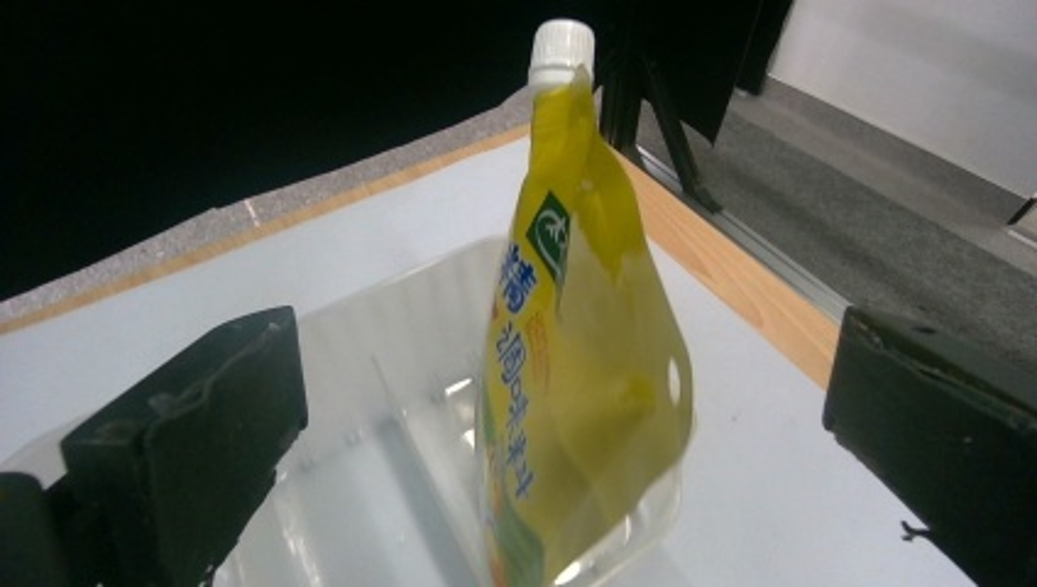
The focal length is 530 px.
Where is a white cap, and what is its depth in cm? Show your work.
Pixel: (563, 42)
Opposite edges: (531, 56), (593, 56)
Size in pixels = 593 - 531 = 62 px
True size: about 1.9 cm
Distance = focal length * true size / size in pixels = 530 * 1.9 / 62 = 16.2 cm
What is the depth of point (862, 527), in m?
0.252
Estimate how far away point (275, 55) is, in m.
1.035
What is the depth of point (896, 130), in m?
1.382
